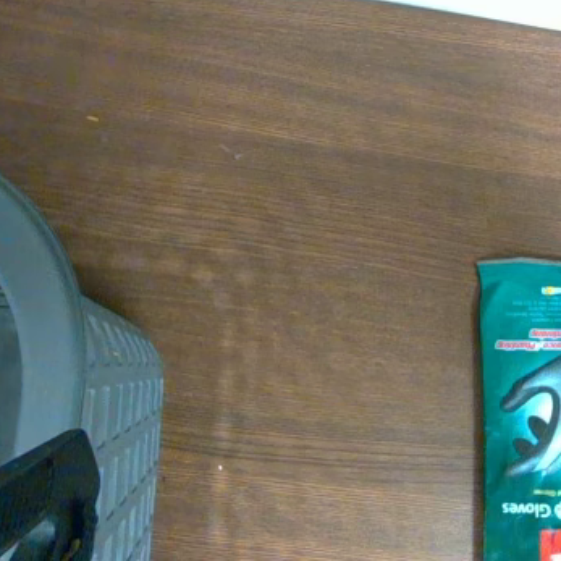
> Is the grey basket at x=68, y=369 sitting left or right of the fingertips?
left
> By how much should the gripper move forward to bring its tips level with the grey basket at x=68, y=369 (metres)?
about 0.049 m
